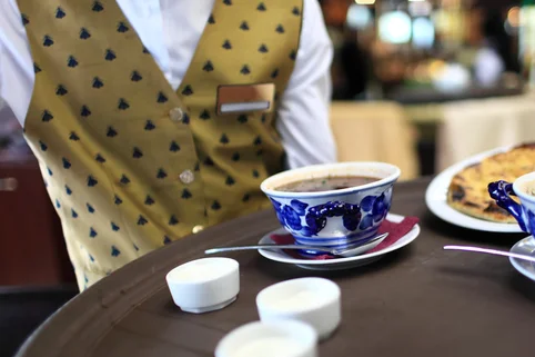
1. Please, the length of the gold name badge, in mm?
76 mm
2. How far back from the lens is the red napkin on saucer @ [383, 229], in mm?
929 mm
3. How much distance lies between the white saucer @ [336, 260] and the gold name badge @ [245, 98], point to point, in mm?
421 mm
